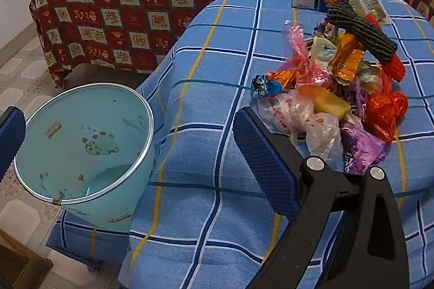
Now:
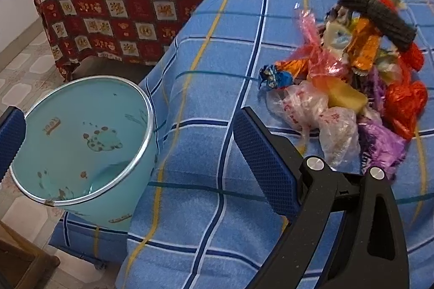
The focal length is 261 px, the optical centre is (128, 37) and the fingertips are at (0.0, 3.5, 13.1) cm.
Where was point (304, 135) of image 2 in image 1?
[292, 137]
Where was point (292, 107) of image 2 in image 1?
[281, 113]
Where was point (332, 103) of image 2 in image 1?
[317, 110]
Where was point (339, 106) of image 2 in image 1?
[324, 112]
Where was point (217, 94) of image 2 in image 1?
[212, 100]
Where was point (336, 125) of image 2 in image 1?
[320, 128]
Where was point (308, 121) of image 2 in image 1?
[296, 125]
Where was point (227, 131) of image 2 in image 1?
[222, 135]
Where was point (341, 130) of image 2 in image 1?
[325, 133]
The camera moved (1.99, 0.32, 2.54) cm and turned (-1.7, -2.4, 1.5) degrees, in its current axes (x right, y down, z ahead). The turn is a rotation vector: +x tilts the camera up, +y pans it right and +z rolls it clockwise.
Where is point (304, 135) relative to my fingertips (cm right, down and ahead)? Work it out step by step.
Same point in image 1: (292, 137)
Lens distortion: too large to triangulate
Depth by eye ≈ 21.0 cm
Right of the camera ≈ 18.2 cm
Down from the camera ≈ 10.1 cm
Offset = (right, down, depth) − fingertips = (18.2, 10.1, 21.0) − (0.0, 3.5, 13.1) = (18.2, 6.6, 7.9) cm
Between the fingers? no
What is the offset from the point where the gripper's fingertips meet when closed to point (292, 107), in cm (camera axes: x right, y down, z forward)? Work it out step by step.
Same point in image 1: (281, 113)
Lens distortion: too large to triangulate
Depth by eye ≈ 21.8 cm
Right of the camera ≈ 16.5 cm
Down from the camera ≈ 7.1 cm
Offset = (right, down, depth) − fingertips = (16.5, 7.1, 21.8) − (0.0, 3.5, 13.1) = (16.5, 3.6, 8.7) cm
Between the fingers? no
